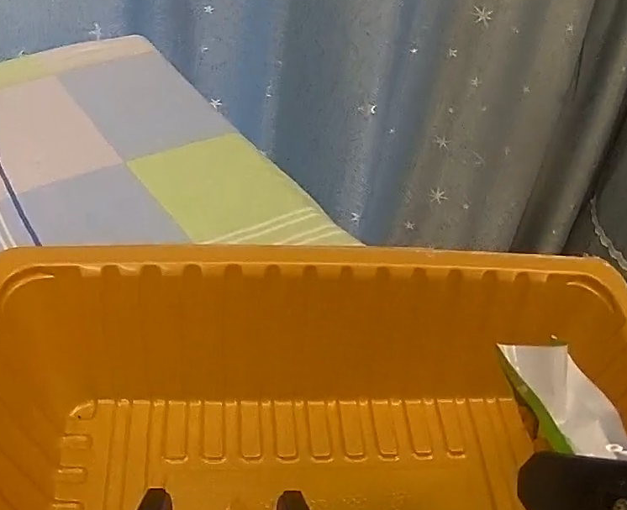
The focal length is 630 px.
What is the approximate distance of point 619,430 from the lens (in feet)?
0.553

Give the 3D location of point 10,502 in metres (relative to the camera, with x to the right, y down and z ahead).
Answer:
(-0.104, 0.084, 0.186)

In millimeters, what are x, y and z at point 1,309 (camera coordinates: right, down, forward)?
(-116, 18, 214)

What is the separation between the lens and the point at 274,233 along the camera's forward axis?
1.158ft

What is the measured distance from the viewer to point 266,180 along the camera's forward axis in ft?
1.296

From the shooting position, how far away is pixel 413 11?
35.04 inches

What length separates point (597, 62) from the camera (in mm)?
1037

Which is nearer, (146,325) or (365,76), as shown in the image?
(146,325)

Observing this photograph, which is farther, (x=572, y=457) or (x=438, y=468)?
(x=438, y=468)

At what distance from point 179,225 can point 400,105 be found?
759 millimetres

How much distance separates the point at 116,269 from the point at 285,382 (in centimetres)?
8.7

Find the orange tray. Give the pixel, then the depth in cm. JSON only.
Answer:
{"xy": [8, 341], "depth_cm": 21.3}

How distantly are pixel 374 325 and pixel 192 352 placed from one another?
7.5 centimetres

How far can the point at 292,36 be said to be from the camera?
80.7 centimetres

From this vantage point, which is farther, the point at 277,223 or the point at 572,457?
the point at 277,223

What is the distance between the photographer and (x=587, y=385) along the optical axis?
17.9cm

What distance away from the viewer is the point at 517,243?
1.319 metres

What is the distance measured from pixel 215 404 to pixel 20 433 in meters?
0.086
